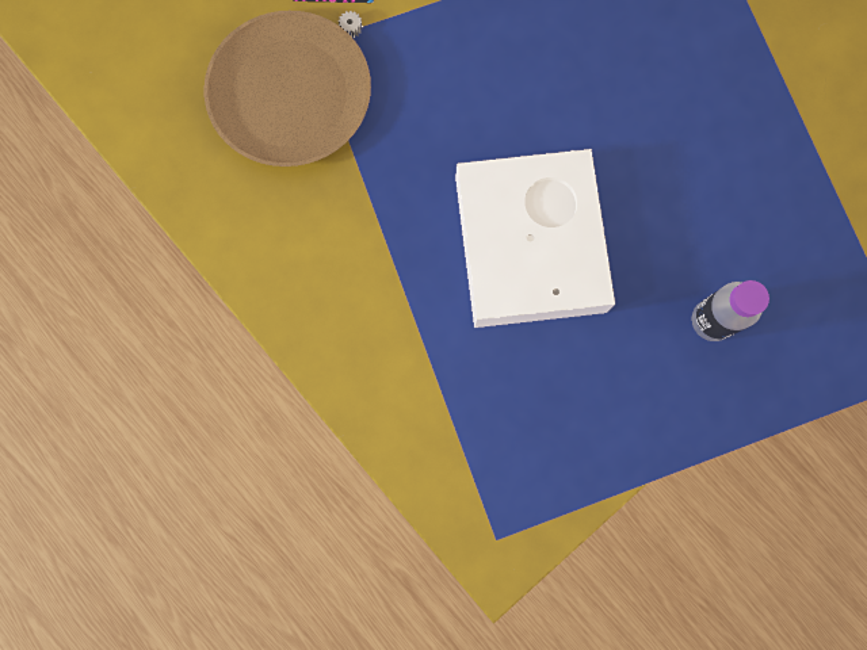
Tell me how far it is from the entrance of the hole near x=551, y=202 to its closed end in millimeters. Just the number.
8
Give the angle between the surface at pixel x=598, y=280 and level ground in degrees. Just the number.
0
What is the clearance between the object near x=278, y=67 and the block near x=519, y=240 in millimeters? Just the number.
108
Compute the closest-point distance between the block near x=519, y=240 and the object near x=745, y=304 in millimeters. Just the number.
84
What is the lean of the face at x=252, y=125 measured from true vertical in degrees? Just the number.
89
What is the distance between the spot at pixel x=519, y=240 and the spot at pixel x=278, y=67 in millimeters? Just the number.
311
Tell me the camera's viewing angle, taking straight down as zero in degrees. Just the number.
10
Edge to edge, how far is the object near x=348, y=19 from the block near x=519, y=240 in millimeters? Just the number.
184
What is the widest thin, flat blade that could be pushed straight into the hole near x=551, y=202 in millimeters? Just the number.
50
